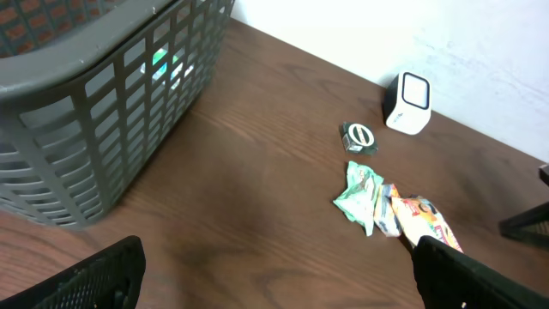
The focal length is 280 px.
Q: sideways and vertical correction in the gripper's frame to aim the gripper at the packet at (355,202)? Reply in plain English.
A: It's 13 cm to the right and 19 cm down.
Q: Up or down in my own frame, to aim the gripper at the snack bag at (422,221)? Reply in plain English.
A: You'd move down.
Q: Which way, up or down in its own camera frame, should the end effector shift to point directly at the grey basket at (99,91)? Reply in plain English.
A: Up, as the camera sees it.
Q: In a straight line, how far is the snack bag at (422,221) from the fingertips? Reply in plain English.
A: The snack bag at (422,221) is 43 cm away.
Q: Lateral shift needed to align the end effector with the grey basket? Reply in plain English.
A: For the grey basket: 11 cm to the left.
